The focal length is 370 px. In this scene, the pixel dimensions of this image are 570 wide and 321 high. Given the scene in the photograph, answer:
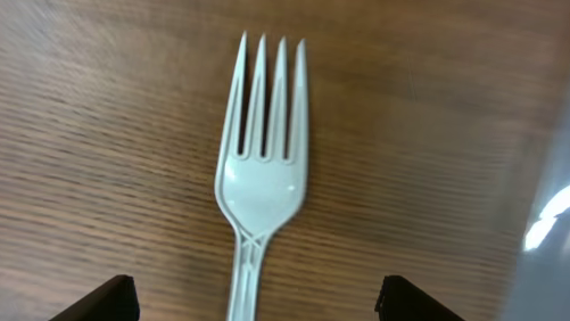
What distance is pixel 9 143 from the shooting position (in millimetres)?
111

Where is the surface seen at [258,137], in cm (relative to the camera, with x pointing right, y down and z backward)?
(-0.9, -0.7, -11.8)

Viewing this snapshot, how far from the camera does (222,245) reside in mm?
126

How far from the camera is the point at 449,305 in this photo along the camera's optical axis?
0.14 metres

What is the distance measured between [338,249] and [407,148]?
43 mm

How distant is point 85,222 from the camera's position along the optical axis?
0.12m

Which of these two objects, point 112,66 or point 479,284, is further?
point 479,284

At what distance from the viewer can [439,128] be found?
5.18 inches

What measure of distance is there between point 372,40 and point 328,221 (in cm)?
6.3

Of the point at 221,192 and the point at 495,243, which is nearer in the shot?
the point at 221,192

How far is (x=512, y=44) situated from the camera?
0.430ft

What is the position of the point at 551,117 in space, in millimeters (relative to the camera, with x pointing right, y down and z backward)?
(95, -15, -137)

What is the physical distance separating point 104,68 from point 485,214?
14.1 cm

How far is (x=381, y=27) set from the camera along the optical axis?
123 mm

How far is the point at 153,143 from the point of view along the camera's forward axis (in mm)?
118

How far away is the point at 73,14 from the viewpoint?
108mm

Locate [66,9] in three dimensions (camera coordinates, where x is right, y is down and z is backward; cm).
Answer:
(-6.7, -4.6, -10.8)

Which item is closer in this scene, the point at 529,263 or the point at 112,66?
the point at 112,66

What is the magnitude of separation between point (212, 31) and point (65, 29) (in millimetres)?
45

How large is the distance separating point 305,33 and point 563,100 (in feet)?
0.32

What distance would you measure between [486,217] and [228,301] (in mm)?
99
